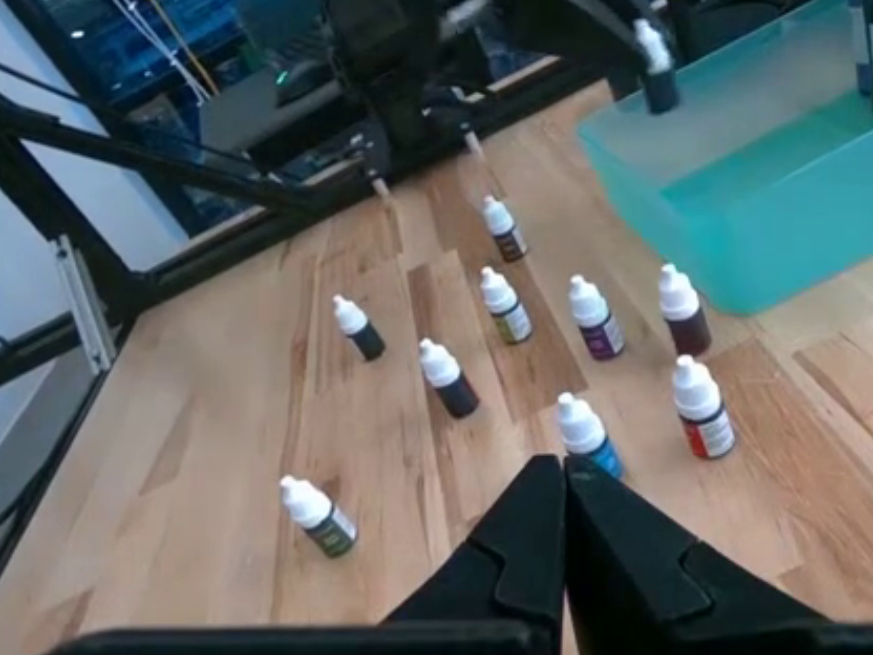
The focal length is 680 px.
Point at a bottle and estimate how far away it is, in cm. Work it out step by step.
Location: (315, 513)
Edges: (282, 479), (349, 546)
Apparent size = √((349 - 282)² + (546 - 479)²) = 95 px
True size ≈ 4.7 cm
Depth = focal length × true size / apparent size = 680 × 4.7 / 95 = 33.6 cm
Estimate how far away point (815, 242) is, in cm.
31.9
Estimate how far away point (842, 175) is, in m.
0.300
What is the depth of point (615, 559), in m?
0.071
